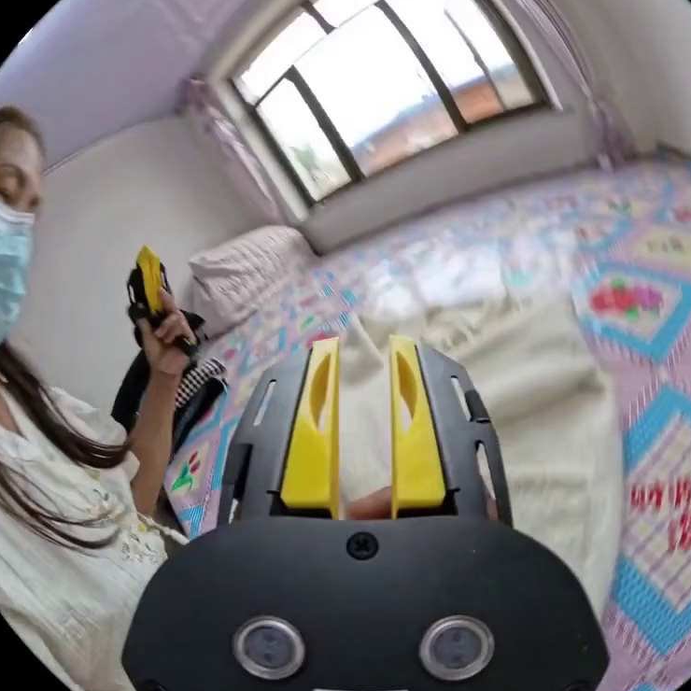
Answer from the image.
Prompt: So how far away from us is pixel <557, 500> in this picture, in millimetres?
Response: Approximately 190 millimetres.

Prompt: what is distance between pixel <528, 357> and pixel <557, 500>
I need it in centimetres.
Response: Approximately 20.5 centimetres.

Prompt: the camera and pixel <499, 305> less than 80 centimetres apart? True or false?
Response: True.

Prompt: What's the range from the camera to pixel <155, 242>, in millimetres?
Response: Approximately 1866 millimetres.

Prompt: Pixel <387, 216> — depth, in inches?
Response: Approximately 73.4 inches.

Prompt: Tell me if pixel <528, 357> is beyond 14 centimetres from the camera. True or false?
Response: True.

